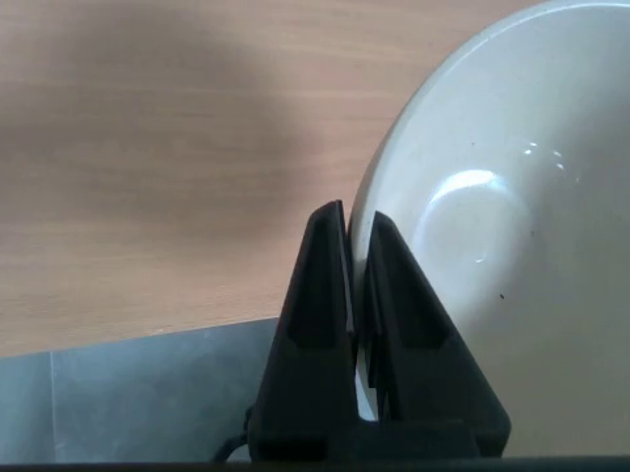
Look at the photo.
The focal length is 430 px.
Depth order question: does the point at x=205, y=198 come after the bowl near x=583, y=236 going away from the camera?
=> yes
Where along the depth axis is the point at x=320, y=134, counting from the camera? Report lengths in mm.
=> about 314 millimetres
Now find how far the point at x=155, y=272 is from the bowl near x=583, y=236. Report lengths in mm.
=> about 227 millimetres
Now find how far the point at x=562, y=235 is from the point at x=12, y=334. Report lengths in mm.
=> about 278 millimetres
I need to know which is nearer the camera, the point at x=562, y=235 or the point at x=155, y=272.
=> the point at x=562, y=235
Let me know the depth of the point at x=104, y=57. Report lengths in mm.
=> about 265 millimetres
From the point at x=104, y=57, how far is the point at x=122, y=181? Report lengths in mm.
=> about 79 millimetres
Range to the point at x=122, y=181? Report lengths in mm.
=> about 262 millimetres
